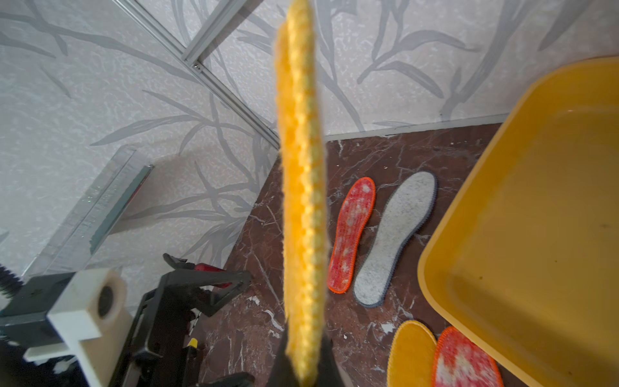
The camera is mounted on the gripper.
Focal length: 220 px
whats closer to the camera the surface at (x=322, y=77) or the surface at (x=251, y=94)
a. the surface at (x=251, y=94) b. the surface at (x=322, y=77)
b. the surface at (x=322, y=77)
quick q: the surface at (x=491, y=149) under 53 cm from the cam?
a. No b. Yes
b. Yes
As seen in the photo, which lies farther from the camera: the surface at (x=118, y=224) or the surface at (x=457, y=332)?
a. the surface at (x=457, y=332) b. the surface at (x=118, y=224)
b. the surface at (x=118, y=224)
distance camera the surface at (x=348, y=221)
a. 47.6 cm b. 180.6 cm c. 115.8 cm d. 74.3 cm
a. 47.6 cm
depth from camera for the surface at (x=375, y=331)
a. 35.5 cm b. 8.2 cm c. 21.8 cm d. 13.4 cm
a. 35.5 cm
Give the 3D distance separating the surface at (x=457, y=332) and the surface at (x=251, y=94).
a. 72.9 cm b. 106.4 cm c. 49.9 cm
a. 72.9 cm
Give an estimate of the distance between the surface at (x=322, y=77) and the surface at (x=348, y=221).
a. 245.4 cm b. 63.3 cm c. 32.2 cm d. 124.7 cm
c. 32.2 cm
